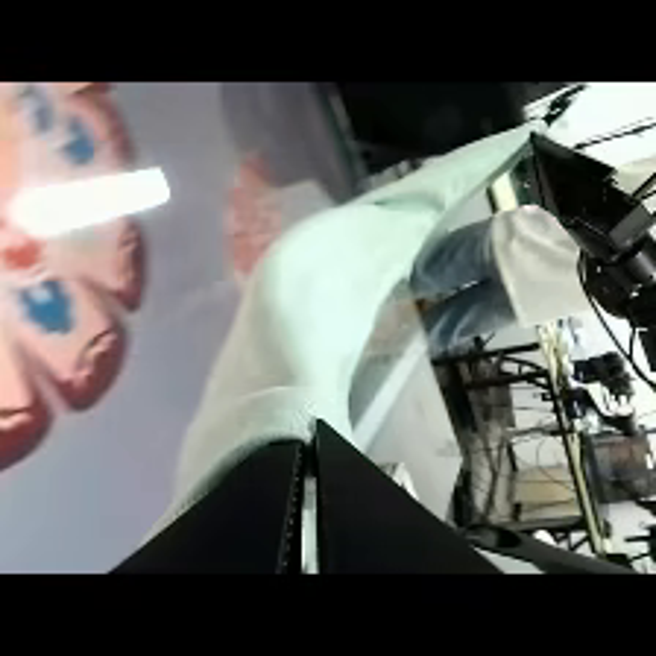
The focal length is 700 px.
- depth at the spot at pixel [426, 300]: 2.33 m
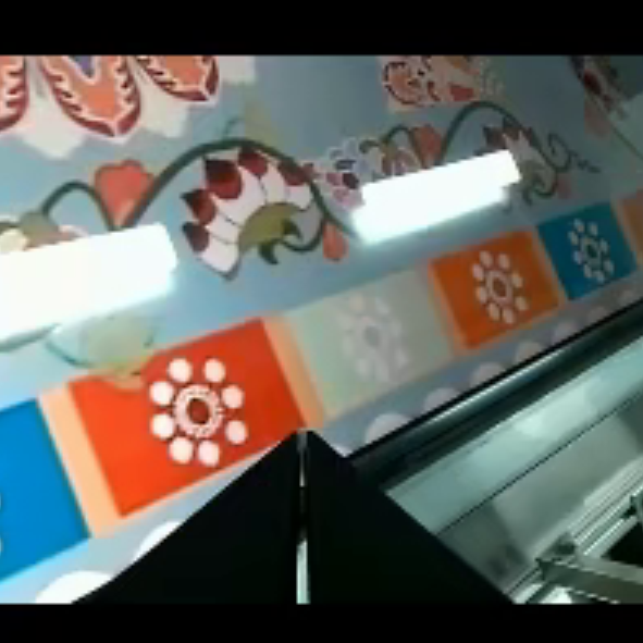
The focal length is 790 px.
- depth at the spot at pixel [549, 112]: 0.74 m
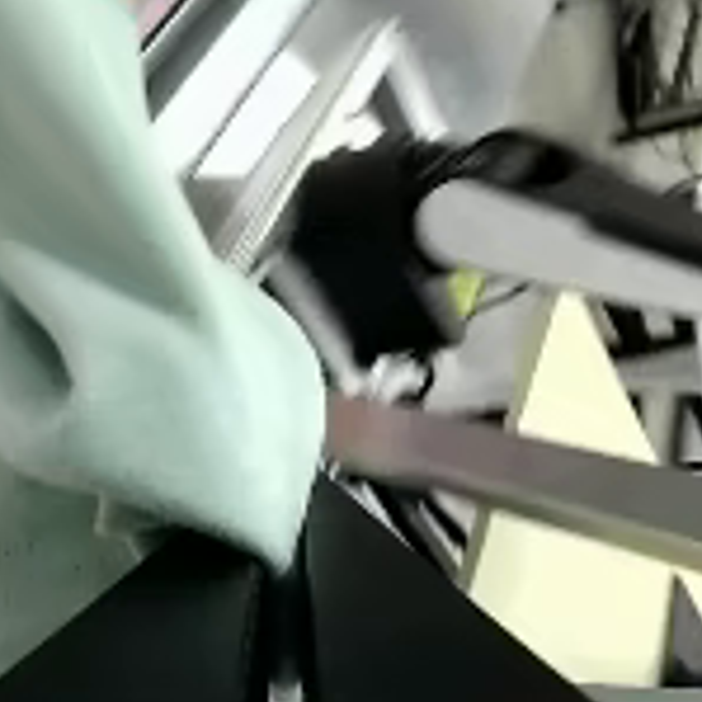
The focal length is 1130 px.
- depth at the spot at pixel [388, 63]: 0.84 m
